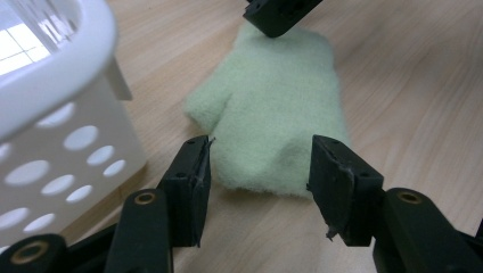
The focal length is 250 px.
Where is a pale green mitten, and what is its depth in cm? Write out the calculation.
Position in the image: (273, 107)
Edges: (187, 98), (343, 117)
Size in pixels = sqrt((343 - 187)^2 + (117 - 98)^2) = 157 px
Real size: about 7.0 cm
Distance from the camera = focal length * real size / size in pixels = 250 * 7.0 / 157 = 11.1 cm
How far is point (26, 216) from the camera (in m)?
0.078
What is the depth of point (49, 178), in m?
0.073
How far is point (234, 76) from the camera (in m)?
0.112
